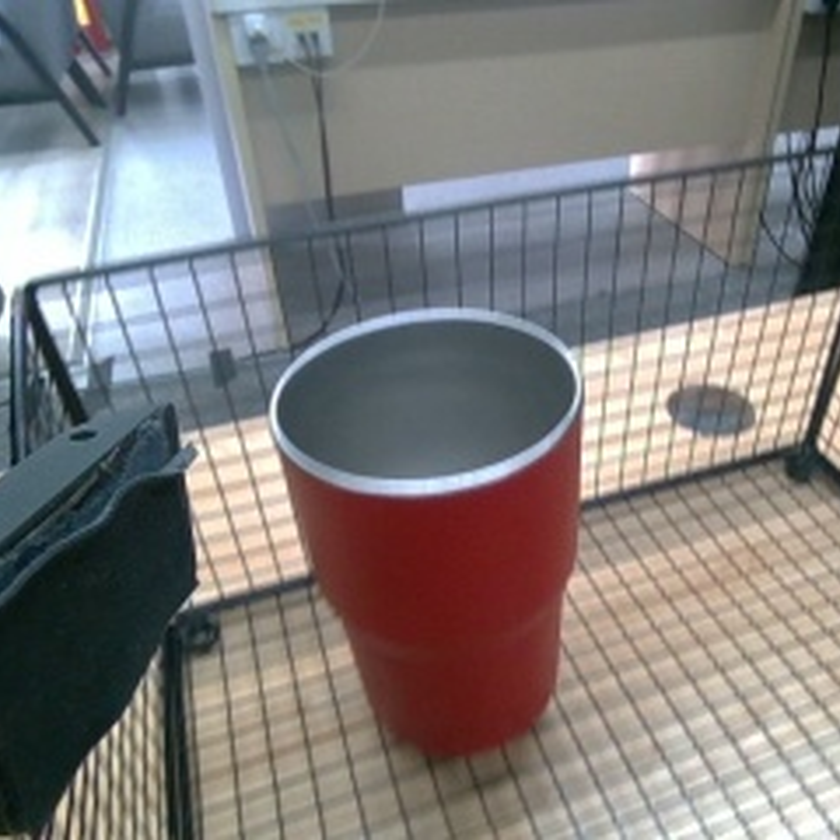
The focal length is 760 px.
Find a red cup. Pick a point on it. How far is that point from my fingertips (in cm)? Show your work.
Where the fingertips would meet: at (554, 433), depth: about 11.2 cm
Red cup: at (428, 407), depth: about 25.3 cm
Ahead = object depth - fingertip depth = 25.3 - 11.2 = 14.1 cm
Right of the fingertips: about -2.9 cm
Down from the fingertips: about -0.6 cm
Total distance = sqrt(ahead^2 + right^2 + down^2) = sqrt(14.1^2 + (-2.9)^2 + (-0.6)^2) = 14.4 cm
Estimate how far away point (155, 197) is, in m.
2.27
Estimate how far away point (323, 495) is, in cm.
18.3
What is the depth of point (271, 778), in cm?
26.3
